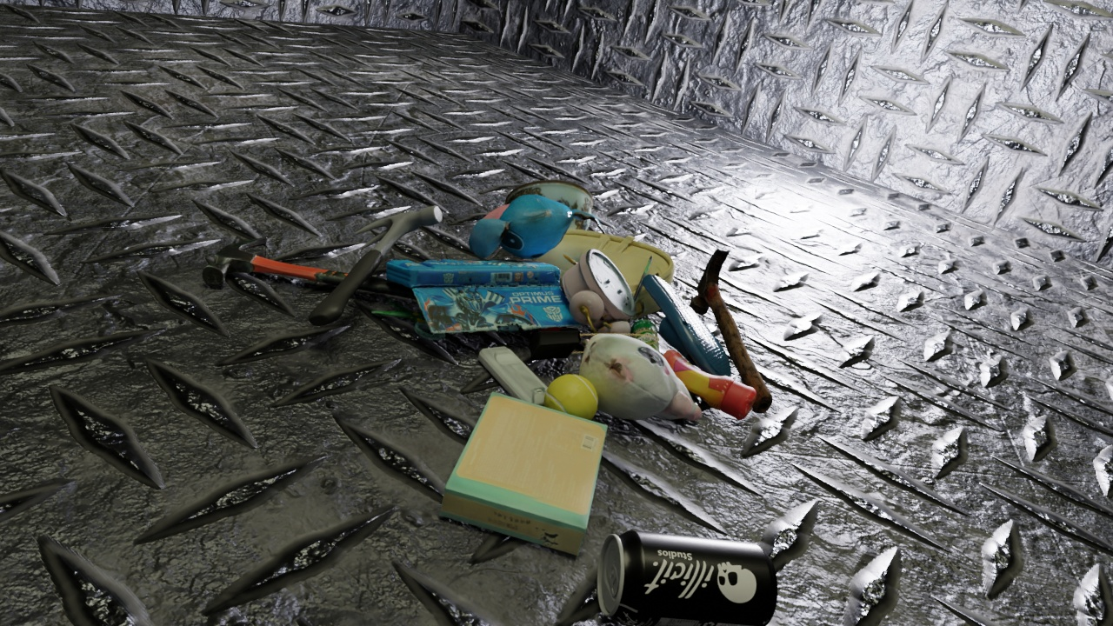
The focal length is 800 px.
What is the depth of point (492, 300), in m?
1.104
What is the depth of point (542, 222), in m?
1.217
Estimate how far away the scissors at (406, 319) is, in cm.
111.1
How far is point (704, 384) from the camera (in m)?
1.063
